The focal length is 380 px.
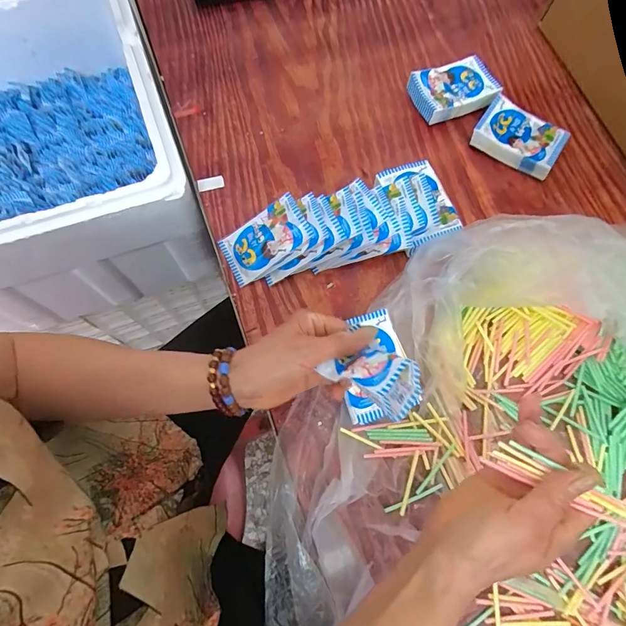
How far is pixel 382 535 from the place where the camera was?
0.359 metres

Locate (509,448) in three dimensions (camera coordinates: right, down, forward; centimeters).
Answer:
(15.1, 10.4, 29.6)

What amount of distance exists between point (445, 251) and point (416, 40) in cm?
39.3

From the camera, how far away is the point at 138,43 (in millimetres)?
544

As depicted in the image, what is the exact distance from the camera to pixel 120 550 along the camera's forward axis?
1.075 feet

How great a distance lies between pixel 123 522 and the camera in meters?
0.342

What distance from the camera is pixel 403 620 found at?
0.862 ft

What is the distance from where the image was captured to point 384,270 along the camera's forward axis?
0.452 metres

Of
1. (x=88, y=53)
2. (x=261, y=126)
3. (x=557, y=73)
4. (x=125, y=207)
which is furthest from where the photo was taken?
(x=88, y=53)

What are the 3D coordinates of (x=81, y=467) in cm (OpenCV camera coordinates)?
(-21.6, 14.4, 35.8)

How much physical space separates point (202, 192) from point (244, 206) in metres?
0.056

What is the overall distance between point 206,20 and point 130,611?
0.725 meters

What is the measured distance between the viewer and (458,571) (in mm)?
260

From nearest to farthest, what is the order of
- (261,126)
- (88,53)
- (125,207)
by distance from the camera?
1. (125,207)
2. (261,126)
3. (88,53)

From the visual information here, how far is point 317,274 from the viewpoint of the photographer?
449 millimetres

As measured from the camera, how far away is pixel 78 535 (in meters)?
0.257

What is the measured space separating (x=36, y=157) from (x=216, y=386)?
0.565 meters

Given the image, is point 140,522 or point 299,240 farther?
point 299,240

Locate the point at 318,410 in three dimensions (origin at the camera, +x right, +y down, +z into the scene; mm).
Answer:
(6, 101, 400)

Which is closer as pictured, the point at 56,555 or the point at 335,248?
the point at 56,555

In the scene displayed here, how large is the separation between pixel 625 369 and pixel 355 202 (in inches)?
13.03

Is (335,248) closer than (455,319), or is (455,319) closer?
(455,319)

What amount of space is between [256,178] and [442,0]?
1.440ft
